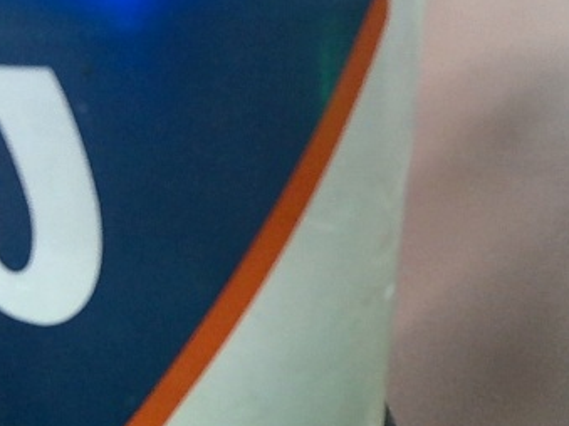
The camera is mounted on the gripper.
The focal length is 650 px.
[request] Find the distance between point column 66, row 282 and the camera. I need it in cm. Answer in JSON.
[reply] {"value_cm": 7.1}
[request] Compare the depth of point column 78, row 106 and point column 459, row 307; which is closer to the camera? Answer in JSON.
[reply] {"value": "point column 78, row 106"}
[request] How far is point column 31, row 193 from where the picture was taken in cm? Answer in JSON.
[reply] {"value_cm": 6.7}
